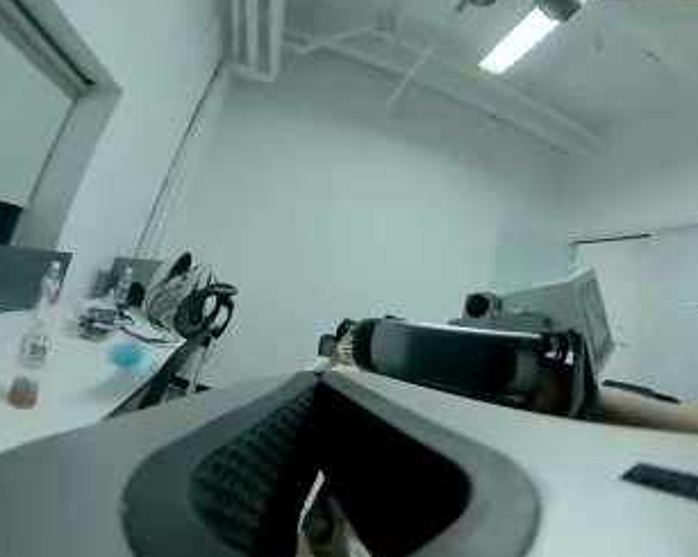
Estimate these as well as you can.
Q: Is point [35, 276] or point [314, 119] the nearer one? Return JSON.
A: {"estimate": "point [35, 276]"}
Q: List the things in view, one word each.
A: bottles, backpack, table, pipes, light, wall, gripper
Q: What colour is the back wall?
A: white
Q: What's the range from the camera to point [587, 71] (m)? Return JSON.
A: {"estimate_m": 2.38}
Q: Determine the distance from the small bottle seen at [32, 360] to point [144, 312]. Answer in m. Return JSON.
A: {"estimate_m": 1.14}
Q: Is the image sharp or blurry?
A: somewhat blurry
